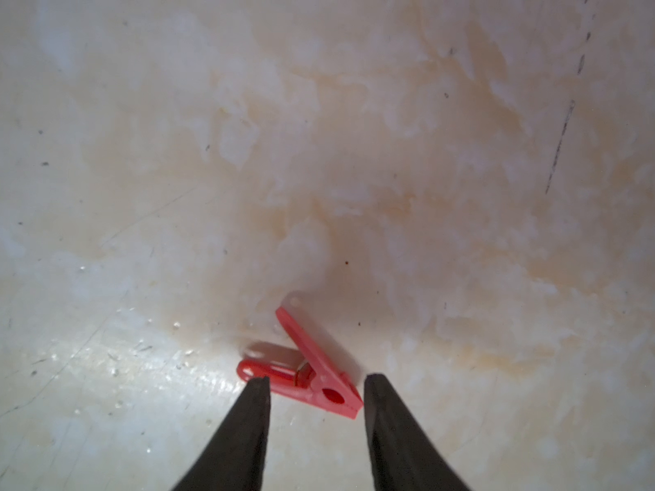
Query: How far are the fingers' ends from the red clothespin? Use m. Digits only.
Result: 0.03
